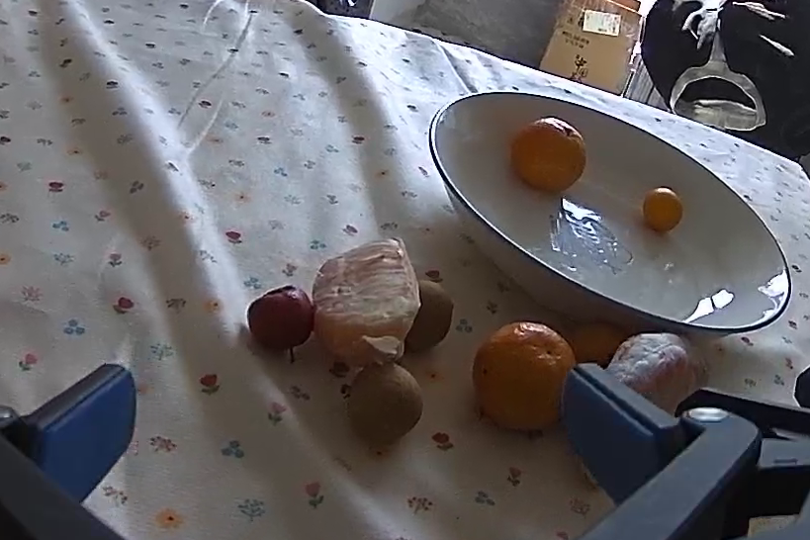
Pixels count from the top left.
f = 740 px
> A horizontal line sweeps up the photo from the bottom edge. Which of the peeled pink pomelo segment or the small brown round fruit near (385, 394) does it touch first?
the small brown round fruit
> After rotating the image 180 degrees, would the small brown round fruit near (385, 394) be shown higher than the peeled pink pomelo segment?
yes
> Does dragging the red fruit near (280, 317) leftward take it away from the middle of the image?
yes
